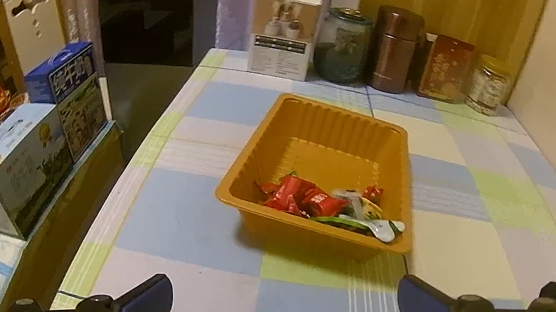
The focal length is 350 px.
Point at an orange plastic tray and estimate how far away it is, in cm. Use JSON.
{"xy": [337, 148], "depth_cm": 55.8}
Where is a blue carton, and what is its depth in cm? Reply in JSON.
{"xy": [67, 81], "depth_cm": 73.0}
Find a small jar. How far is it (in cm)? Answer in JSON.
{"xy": [491, 75], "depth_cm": 70.8}
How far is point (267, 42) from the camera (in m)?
0.68
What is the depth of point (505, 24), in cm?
69.3
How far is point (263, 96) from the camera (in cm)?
65.9
